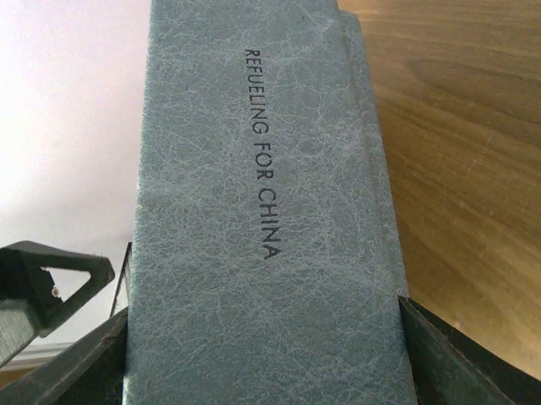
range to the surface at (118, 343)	7.4 cm.
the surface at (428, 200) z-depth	14.9 cm.
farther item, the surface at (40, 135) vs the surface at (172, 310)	The surface at (40, 135).
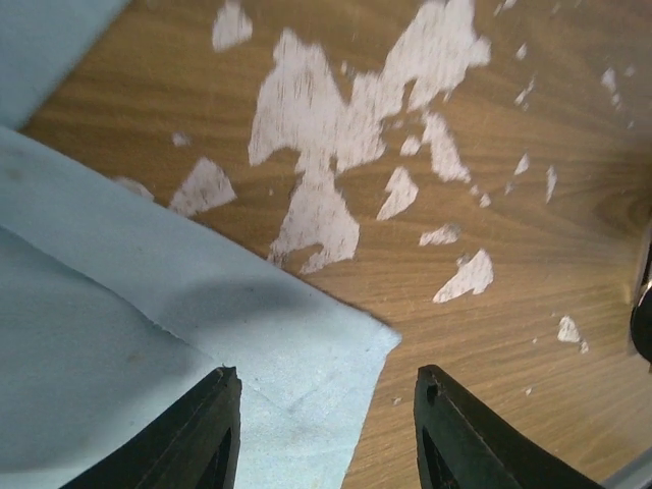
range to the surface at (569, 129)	17.3 cm.
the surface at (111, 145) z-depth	8.4 cm.
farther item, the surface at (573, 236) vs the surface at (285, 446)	The surface at (573, 236).
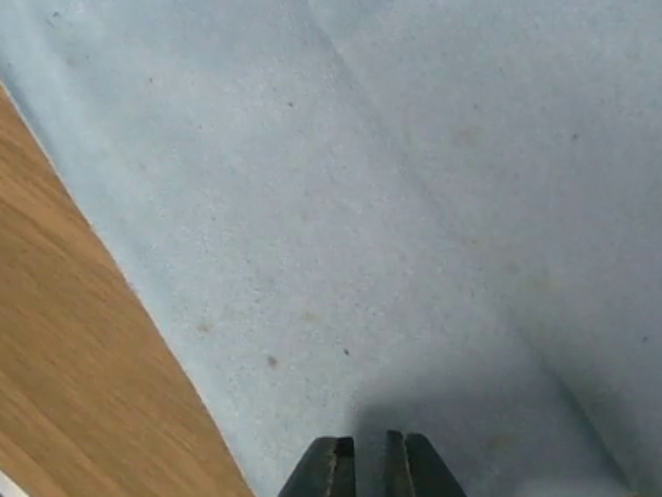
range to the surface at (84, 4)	10.6 cm.
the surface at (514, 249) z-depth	8.6 cm.
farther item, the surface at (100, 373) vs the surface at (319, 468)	The surface at (100, 373).
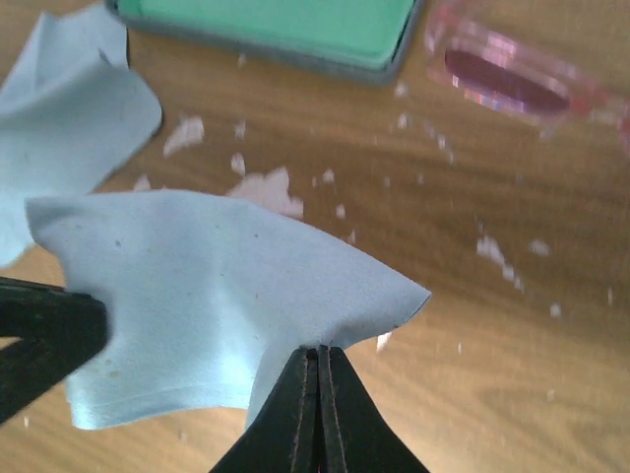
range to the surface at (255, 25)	19.4 cm.
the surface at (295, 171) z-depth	18.9 cm.
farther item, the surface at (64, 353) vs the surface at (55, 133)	The surface at (55, 133).
